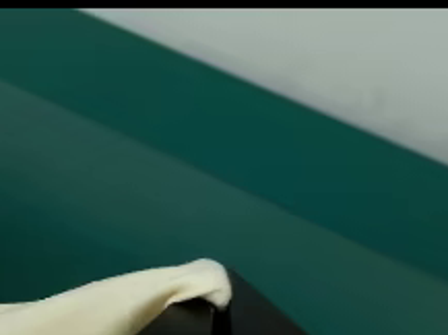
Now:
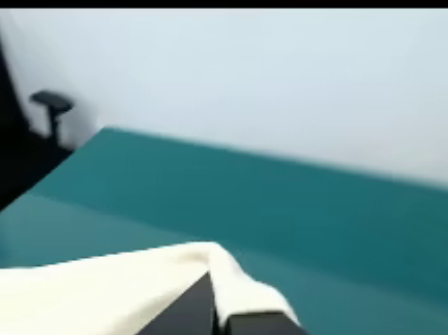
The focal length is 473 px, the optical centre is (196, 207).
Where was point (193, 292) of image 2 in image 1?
on the gripper
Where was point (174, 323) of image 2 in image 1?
on the gripper
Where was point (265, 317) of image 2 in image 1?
on the gripper
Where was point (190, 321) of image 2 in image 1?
on the gripper
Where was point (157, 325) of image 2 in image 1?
on the gripper
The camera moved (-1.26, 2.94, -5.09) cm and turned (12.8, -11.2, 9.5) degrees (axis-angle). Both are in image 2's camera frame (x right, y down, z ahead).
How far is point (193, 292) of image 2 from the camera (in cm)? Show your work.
Same point in image 1: it moves with the camera, so can't triangulate
Depth ~ 14.4 cm
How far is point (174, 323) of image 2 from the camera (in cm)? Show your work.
Same point in image 1: it moves with the camera, so can't triangulate
Depth ~ 12.1 cm
